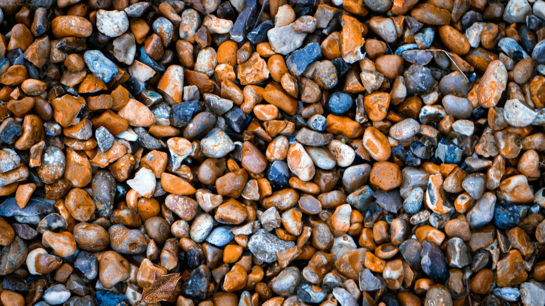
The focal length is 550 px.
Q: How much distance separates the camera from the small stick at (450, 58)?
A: 22.9 inches
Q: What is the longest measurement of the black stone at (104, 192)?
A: 1.9 inches
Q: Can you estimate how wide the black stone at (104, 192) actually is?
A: 0.9 inches
